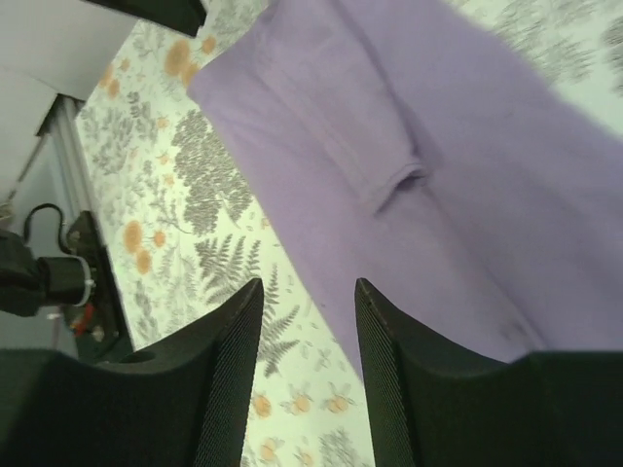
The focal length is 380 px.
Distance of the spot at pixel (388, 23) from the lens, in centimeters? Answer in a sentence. From where the picture was taken, the spot at pixel (388, 23) is about 29.1 cm away.
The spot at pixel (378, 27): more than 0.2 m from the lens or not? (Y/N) Y.
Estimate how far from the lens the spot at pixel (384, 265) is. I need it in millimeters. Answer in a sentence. The spot at pixel (384, 265) lies at roughly 276 mm from the camera.
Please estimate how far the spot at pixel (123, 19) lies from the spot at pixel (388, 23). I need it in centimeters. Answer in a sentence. From the spot at pixel (123, 19) to the spot at pixel (388, 23) it is 45.0 cm.
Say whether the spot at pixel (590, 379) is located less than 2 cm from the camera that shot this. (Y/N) N.
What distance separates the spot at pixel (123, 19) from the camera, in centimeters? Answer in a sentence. The spot at pixel (123, 19) sits 55.1 cm from the camera.
